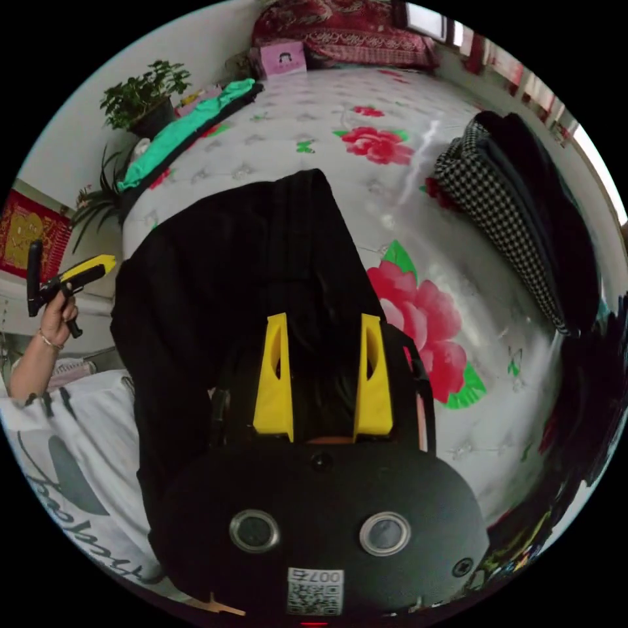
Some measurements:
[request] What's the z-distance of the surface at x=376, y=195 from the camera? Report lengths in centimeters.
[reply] 24.0 centimeters or so.
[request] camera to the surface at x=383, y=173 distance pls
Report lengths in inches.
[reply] Close to 9.7 inches.
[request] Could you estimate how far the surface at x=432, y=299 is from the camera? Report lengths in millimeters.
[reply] The depth is 215 millimeters.
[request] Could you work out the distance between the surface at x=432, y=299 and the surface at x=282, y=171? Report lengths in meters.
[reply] I get 0.324 meters.
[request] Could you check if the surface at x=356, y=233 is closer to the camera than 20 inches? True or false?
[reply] true
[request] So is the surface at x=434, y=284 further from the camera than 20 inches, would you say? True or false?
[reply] false
